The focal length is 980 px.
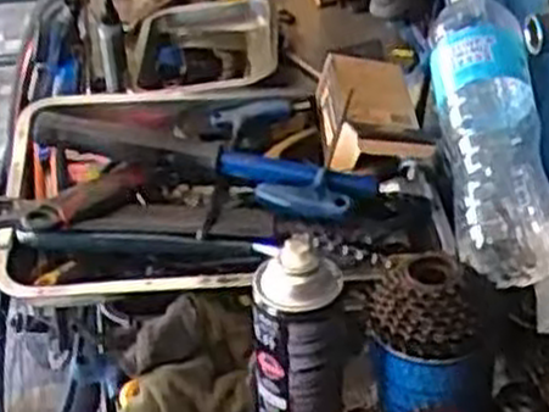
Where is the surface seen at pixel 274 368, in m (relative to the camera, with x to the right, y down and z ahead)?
(0.000, 0.118, 0.719)

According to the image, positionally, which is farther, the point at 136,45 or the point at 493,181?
the point at 136,45

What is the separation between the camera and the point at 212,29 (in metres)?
1.42

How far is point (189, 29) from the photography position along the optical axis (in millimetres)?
1413

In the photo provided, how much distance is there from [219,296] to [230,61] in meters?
0.60

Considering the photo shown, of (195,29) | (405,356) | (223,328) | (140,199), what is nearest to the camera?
(405,356)

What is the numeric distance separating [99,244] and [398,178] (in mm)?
274

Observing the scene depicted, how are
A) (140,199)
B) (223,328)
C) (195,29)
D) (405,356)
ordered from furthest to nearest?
1. (195,29)
2. (140,199)
3. (223,328)
4. (405,356)

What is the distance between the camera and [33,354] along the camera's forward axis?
205.5cm

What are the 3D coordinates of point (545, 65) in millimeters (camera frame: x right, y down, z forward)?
(240, -124, 859)

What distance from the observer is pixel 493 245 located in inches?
32.31

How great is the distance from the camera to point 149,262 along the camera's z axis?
2.796 feet

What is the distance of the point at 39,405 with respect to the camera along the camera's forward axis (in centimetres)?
202.8

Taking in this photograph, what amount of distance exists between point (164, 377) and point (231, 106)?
35.4 centimetres

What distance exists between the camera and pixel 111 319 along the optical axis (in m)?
0.88

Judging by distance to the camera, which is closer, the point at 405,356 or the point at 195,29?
the point at 405,356

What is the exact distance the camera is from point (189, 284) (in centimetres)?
82.3

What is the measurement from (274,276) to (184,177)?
248 millimetres

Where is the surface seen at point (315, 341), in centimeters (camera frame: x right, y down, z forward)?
(3.0, 9.7, 70.3)

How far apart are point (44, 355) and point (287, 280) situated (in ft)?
4.80

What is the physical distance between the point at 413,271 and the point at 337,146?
0.17 m

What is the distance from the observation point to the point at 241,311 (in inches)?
32.86
